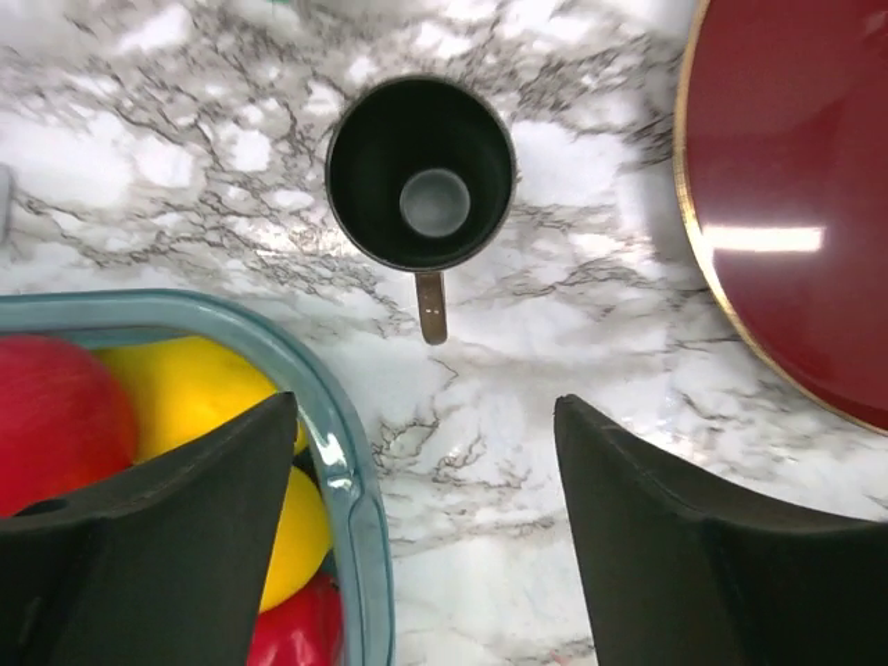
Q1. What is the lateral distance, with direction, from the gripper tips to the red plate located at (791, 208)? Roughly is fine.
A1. 17cm right

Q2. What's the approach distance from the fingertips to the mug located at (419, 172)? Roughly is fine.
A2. 15cm

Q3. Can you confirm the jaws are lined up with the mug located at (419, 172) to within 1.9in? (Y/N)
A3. Y

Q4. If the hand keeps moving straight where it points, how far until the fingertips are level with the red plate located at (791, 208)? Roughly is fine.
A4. 14cm

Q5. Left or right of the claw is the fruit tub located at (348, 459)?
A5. left

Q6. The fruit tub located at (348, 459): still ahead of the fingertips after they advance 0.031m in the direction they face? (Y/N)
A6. N

